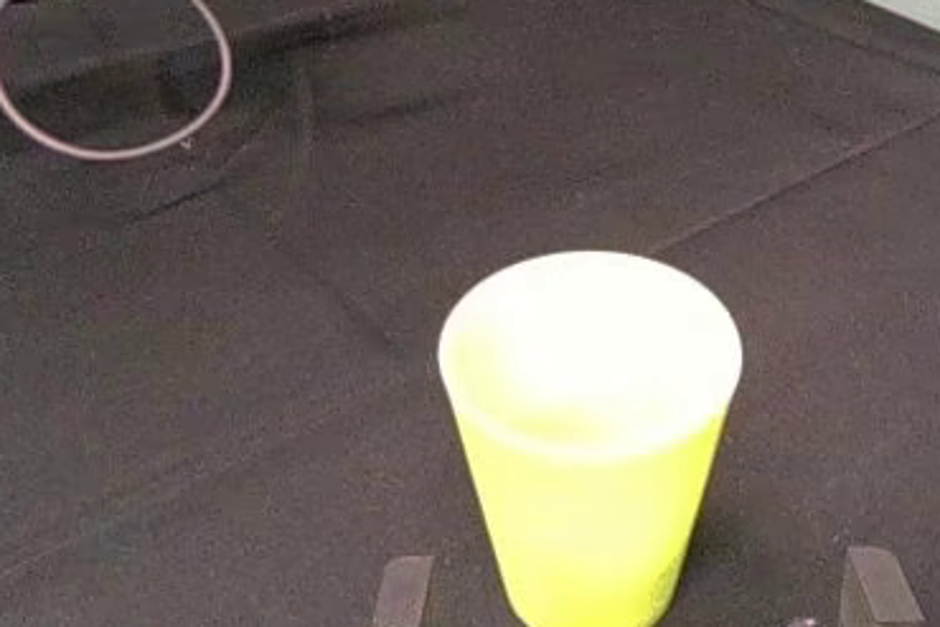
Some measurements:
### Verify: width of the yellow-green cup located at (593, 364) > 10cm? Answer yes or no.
no

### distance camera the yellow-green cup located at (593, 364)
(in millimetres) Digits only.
244

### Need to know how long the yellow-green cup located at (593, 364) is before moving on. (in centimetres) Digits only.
9.0

